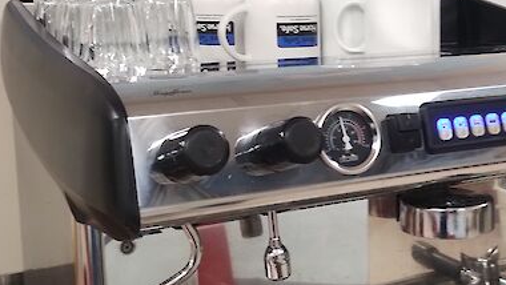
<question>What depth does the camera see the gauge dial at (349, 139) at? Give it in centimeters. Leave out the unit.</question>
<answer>134.0</answer>
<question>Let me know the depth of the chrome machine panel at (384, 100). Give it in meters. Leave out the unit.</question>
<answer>1.370</answer>
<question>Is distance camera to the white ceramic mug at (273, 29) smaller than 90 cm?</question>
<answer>no</answer>
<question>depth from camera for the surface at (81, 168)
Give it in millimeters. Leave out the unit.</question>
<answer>1242</answer>
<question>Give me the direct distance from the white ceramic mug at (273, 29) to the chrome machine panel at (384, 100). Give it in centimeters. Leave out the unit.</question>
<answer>28.8</answer>
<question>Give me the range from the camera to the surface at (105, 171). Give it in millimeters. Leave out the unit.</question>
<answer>1213</answer>
